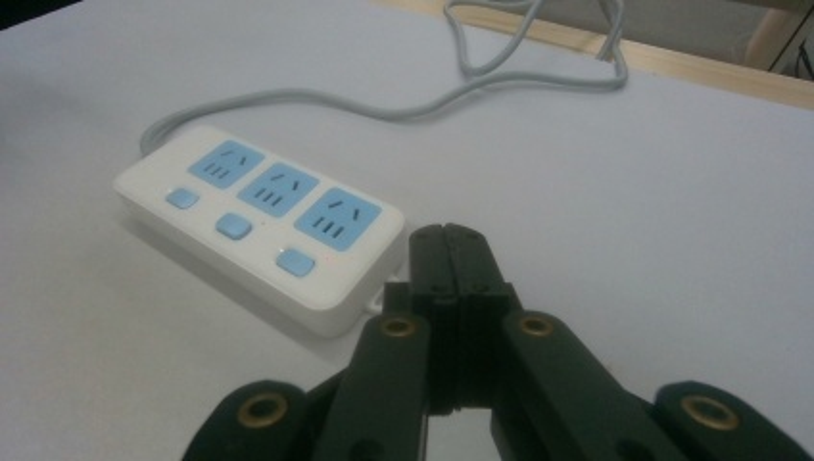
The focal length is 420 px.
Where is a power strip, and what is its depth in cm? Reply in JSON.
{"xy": [298, 235], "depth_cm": 21.0}
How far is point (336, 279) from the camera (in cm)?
19.3
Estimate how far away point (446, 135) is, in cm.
30.7
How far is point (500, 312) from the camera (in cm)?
7.9
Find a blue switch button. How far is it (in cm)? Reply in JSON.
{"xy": [292, 260], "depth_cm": 20.0}
